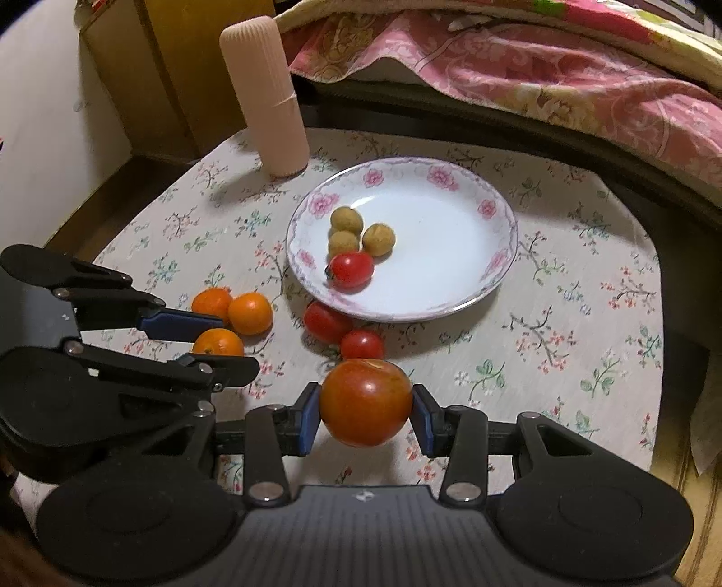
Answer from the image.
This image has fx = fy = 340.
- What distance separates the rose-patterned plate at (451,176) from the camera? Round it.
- The range from the camera to the rose-patterned plate at (451,176) is 29 cm.
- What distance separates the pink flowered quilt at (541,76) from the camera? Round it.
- The range from the camera to the pink flowered quilt at (541,76) is 21 cm.
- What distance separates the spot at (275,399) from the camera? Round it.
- The range from the camera to the spot at (275,399) is 22 cm.
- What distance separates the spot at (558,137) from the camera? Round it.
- The range from the camera to the spot at (558,137) is 25 cm.
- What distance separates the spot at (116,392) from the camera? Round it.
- The range from the camera to the spot at (116,392) is 8 cm.
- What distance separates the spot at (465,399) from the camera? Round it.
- The range from the camera to the spot at (465,399) is 21 cm.
